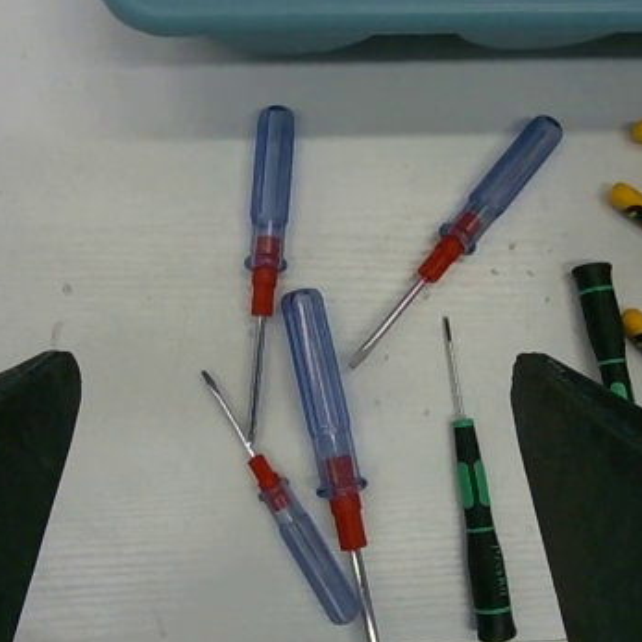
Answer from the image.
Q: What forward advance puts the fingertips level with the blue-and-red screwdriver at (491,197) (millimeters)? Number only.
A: 172
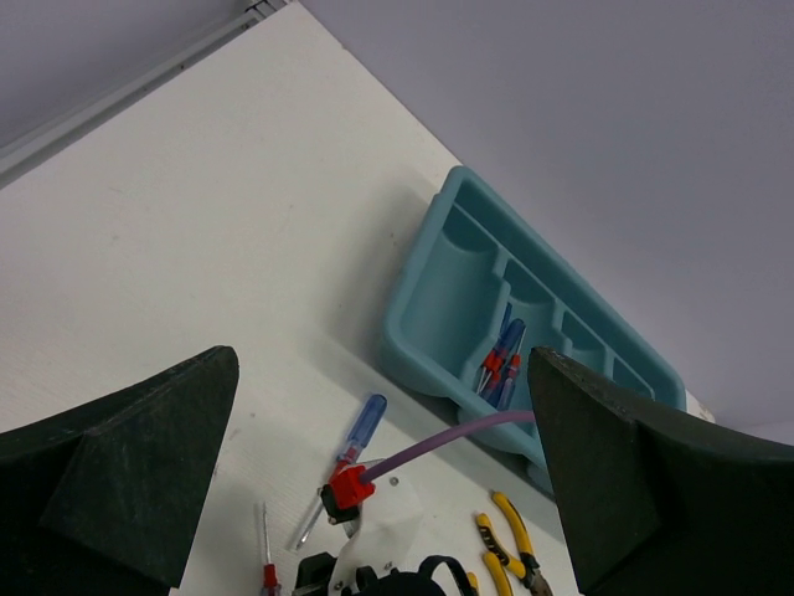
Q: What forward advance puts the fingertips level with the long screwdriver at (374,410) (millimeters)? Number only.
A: 142
